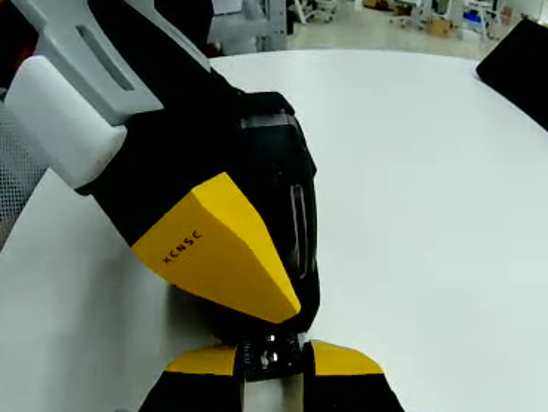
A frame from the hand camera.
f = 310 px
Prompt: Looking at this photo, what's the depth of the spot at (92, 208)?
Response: 198 mm

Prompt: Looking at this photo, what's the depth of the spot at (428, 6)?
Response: 2914 mm

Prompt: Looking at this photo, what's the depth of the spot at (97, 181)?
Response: 67 mm

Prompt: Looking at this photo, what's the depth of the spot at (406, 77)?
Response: 354 mm

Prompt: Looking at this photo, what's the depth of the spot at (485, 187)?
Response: 201 mm

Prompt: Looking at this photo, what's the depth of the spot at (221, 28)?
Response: 767 mm

